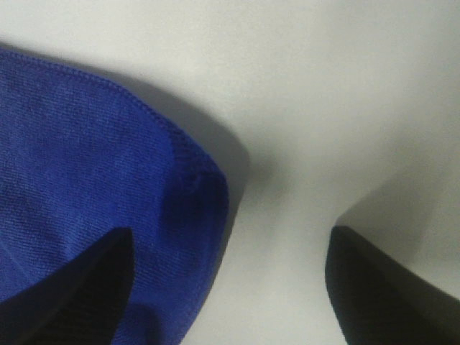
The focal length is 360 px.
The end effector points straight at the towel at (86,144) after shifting 5.5 cm to the left and 2.8 cm up.
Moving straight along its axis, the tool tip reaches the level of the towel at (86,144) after 3.3 cm.
